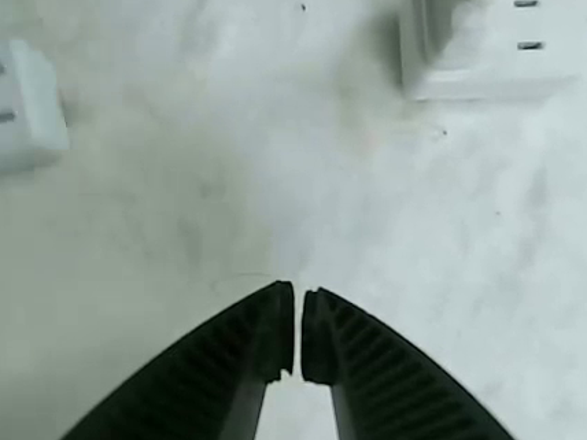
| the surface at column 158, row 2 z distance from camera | 0.183 m. |
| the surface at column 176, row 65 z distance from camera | 0.181 m. |
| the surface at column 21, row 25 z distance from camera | 0.186 m. |
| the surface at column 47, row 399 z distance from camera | 0.174 m. |
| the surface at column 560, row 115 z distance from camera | 0.178 m. |
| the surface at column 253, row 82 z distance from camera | 0.180 m. |
